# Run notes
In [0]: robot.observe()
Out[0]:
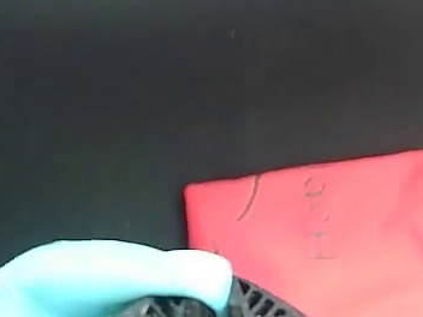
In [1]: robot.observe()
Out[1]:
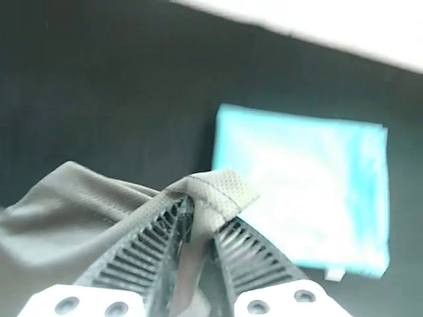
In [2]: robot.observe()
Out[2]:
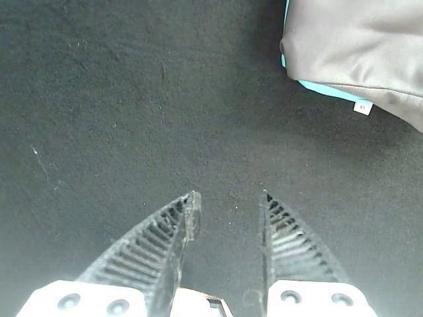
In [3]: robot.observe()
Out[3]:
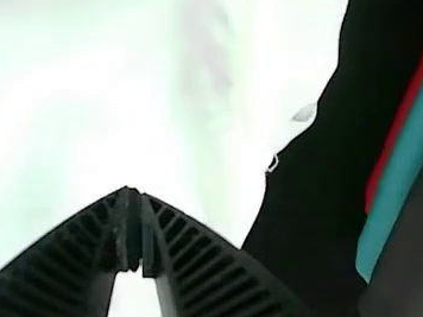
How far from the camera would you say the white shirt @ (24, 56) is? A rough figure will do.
17 centimeters
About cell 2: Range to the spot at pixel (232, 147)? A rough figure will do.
27 centimeters
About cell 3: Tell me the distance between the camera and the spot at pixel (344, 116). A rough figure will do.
18 centimeters
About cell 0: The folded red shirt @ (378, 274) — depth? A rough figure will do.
28 centimeters
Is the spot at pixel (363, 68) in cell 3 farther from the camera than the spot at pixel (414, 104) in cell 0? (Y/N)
N
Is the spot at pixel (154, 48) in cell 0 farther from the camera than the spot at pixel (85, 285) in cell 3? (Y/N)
Y
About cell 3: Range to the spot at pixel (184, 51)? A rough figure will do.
17 centimeters
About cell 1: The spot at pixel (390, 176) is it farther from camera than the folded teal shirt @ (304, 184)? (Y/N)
Y
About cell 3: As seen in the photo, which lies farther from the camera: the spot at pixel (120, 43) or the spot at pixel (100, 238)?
the spot at pixel (120, 43)
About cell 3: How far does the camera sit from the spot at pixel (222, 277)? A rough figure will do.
10 centimeters
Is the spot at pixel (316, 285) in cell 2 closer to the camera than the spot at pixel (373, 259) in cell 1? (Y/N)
Y
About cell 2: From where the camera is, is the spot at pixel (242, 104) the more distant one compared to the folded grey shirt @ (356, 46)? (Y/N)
Y
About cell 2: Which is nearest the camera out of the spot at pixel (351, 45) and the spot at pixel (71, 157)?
the spot at pixel (351, 45)
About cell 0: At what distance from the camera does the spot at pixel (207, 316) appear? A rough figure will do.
12 centimeters
